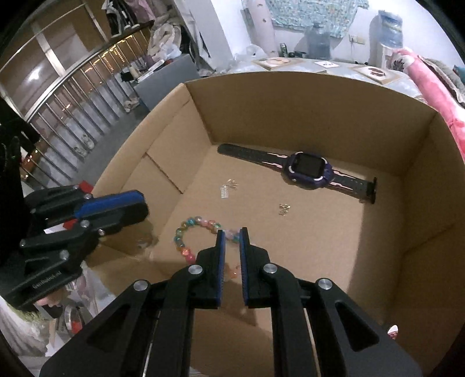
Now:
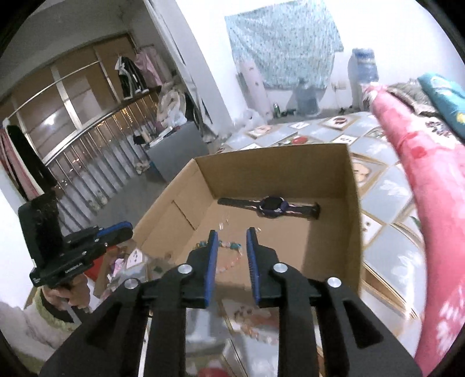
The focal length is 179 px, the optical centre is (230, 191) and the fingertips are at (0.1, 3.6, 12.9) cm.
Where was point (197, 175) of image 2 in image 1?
[187, 108]
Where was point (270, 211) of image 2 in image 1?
[306, 178]
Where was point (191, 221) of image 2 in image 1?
[177, 182]
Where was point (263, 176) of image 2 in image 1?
[291, 119]
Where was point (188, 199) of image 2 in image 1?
[171, 148]
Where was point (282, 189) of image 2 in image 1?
[320, 143]
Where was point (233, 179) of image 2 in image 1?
[243, 117]
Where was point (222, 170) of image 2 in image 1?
[226, 101]
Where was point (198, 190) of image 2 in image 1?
[188, 131]
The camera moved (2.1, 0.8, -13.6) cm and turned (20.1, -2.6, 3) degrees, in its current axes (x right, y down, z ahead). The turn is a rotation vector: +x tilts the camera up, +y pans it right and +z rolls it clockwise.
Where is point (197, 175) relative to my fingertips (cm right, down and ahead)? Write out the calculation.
Match in image 1: (187, 108)
Lens distortion: too large to triangulate
Depth by eye ~ 36.6 cm
Right of the camera = (x - centre x) * depth / focal length = (197 - 230) * 36.6 / 179 = -6.7 cm
Down from the camera = (y - centre y) * depth / focal length = (175 - 191) * 36.6 / 179 = -3.3 cm
Offset = (right, down, depth) - fingertips = (-6.7, -3.3, 36.6) - (0.1, 3.6, 12.9) = (-6.8, -6.9, 23.7) cm
If I closed now, would that point be between the fingertips? no
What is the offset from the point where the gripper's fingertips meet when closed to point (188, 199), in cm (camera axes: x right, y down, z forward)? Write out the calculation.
Match in image 1: (171, 148)
Lens distortion: too large to triangulate
Depth by eye ~ 34.2 cm
Right of the camera ~ -8.2 cm
Down from the camera ~ 1.6 cm
Offset = (right, down, depth) - fingertips = (-8.2, 1.6, 34.2) - (0.1, 3.6, 12.9) = (-8.3, -2.0, 21.3) cm
If I closed now, would that point be between the fingertips? no
